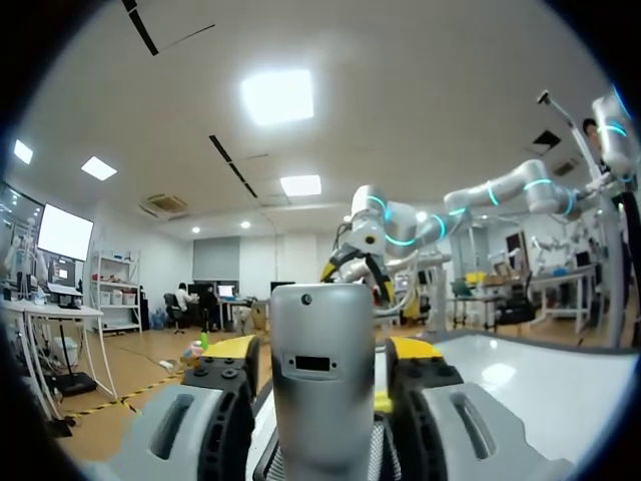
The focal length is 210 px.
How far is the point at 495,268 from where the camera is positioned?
3313mm

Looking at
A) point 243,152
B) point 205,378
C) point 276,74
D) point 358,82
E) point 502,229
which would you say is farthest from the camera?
point 502,229

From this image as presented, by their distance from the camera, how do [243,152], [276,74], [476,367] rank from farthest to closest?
[243,152]
[276,74]
[476,367]

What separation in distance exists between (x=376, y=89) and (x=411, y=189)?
7.835 feet

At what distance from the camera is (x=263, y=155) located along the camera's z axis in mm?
2504

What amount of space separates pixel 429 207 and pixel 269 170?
11.200 ft

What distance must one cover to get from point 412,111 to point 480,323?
12.037ft

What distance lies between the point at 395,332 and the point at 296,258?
9.743 feet

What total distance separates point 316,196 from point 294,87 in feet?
8.059

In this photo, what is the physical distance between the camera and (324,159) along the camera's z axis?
2.725m

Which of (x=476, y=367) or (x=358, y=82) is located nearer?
(x=476, y=367)

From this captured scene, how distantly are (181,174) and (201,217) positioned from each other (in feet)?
5.440

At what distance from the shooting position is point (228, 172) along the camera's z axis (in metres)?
2.756

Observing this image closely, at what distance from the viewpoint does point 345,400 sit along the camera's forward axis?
0.070 m

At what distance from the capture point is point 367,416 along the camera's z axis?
73 mm

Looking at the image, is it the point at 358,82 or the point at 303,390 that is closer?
the point at 303,390

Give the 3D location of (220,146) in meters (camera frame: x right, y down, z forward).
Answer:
(-1.274, -1.230, 2.151)

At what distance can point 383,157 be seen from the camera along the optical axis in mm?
2690

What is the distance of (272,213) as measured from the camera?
423.8 cm

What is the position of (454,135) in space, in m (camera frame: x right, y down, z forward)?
(1.643, -1.429, 2.067)

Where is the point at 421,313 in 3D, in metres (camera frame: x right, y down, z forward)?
(2.230, 1.526, 4.433)

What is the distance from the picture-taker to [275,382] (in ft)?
0.259

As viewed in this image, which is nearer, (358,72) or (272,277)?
(358,72)
